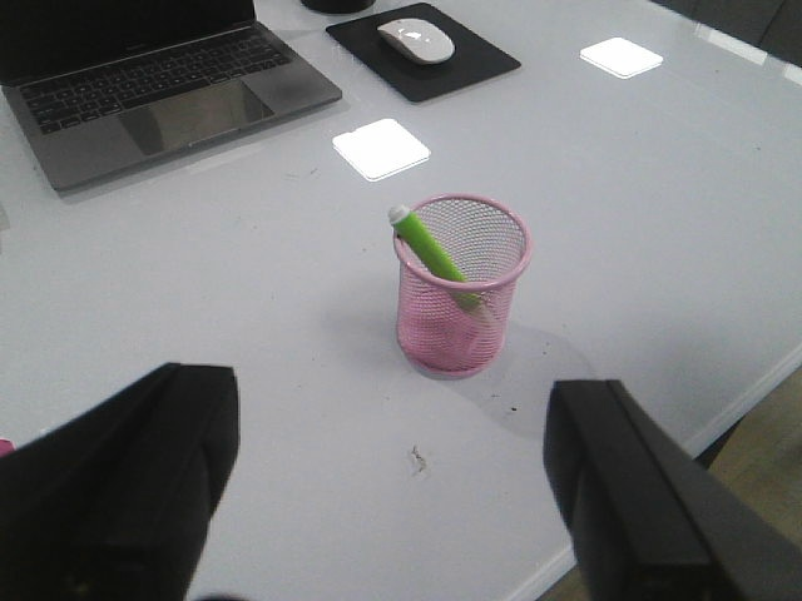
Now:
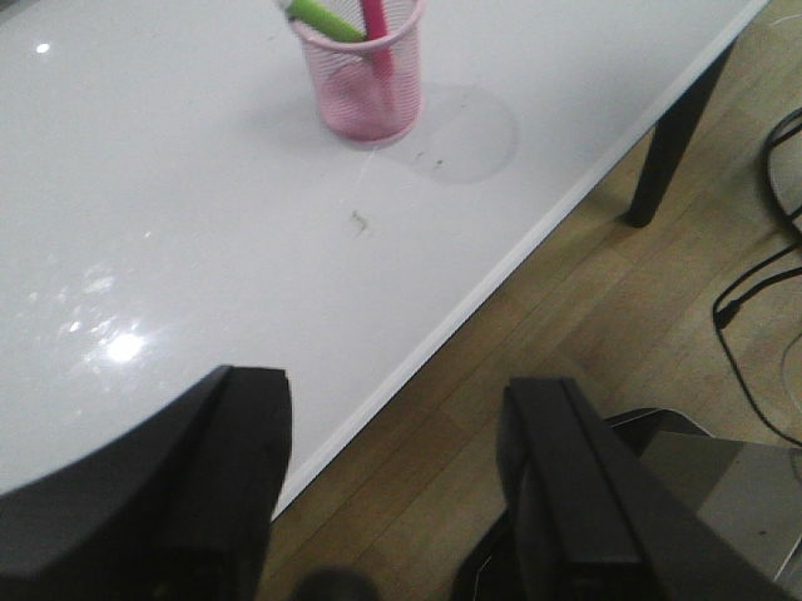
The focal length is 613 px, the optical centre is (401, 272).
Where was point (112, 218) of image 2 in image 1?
hidden
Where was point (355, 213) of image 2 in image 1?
[415, 449]
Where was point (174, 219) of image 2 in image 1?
hidden
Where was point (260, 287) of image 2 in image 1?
[296, 514]
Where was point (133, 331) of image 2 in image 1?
hidden
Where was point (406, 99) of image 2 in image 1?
[490, 339]
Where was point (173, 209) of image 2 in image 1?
hidden
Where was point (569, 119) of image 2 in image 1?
[656, 391]
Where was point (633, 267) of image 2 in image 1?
hidden
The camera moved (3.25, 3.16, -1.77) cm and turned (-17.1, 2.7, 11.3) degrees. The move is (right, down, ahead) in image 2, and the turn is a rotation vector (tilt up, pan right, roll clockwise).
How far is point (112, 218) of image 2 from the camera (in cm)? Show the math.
Same point in image 1: hidden, so can't triangulate
Depth ≈ 43.8 cm
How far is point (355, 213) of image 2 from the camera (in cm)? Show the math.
Same point in image 1: (415, 449)
Lens distortion: small
With the camera's turn undone = (415, 449) rotated by (17.1, -2.7, -11.3) degrees = (402, 259)
Disparity in x = 402 − 355 = 47 px
Pixels from centre = 402 − 401 = 1 px
Depth = (focal length × move right − pixels from centre × move ahead) ÷ disparity = (613 × 3.25 − 1 × (-1.77)) ÷ 47 = (1992.25 − (-1.77)) ÷ 47 = 1994.02 ÷ 47 = 42.4 cm
